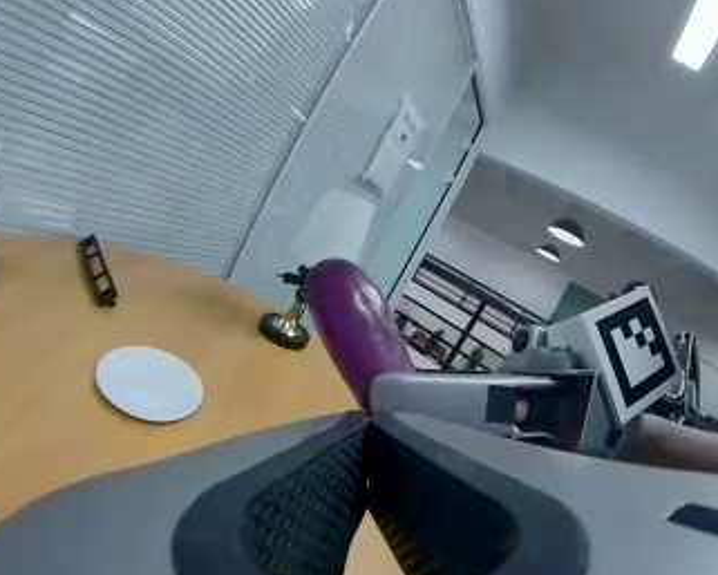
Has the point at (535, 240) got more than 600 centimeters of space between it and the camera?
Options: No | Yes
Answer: No
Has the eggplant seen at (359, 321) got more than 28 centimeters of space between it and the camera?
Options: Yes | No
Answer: No
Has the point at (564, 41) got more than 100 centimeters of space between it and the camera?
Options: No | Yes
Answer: Yes
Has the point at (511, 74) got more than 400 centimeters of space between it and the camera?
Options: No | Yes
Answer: No
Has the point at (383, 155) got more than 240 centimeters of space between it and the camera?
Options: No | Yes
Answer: No
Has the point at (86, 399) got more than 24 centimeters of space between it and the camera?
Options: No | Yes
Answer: Yes
